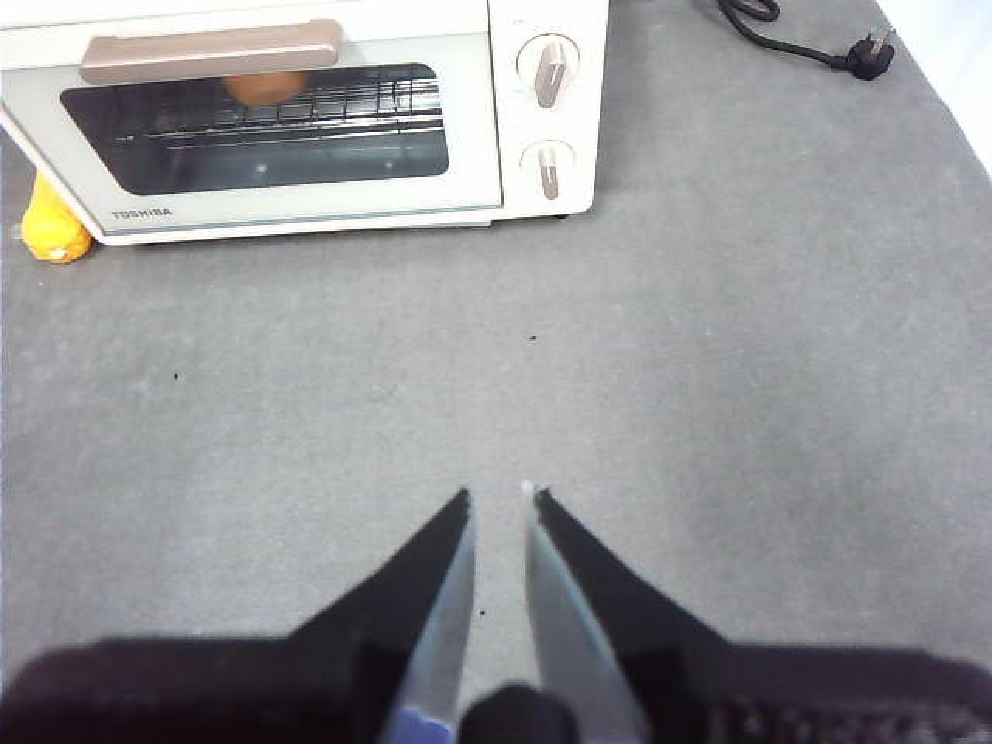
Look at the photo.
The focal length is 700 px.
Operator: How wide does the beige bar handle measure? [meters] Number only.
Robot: 0.023
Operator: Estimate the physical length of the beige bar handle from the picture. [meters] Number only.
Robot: 0.136
